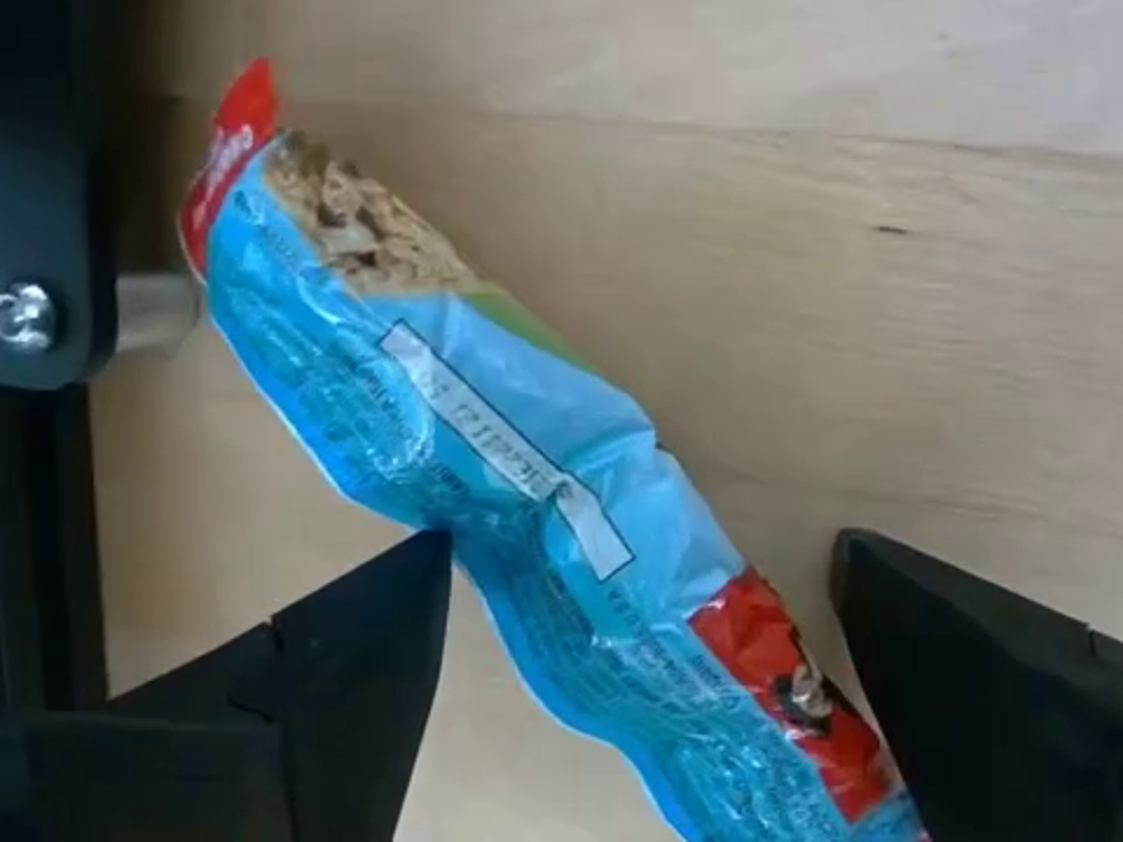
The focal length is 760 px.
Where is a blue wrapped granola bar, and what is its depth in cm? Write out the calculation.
Pixel: (494, 506)
Edge pixels: (465, 569), (639, 405)
Apparent span = sqrt((639 - 465)^2 + (569 - 405)^2) = 239 px
Physical span: about 3.2 cm
Distance = focal length * physical span / apparent span = 760 * 3.2 / 239 = 10.2 cm
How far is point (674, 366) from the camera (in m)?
0.112
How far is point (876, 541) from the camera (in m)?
0.098
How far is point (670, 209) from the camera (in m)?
0.107
